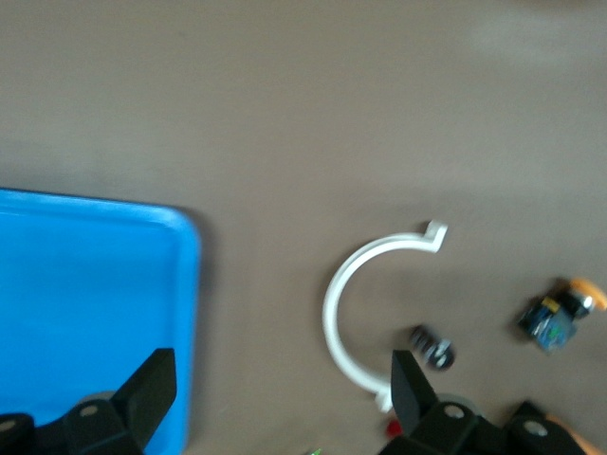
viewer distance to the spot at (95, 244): 35 centimetres
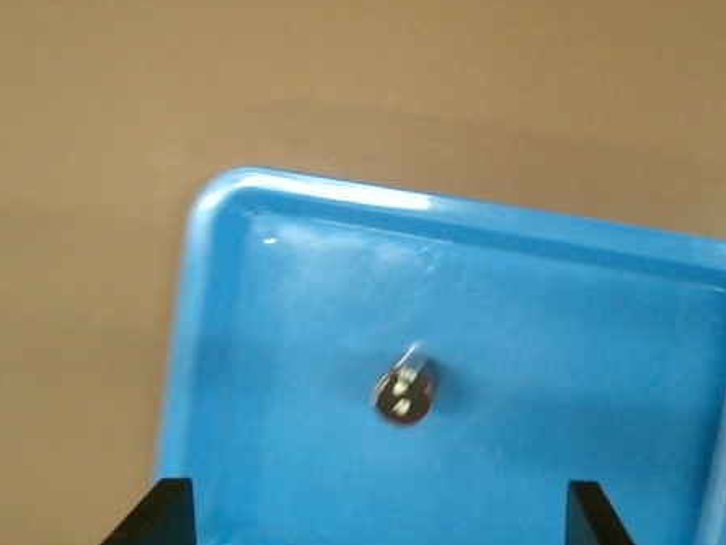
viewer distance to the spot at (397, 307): 37 centimetres
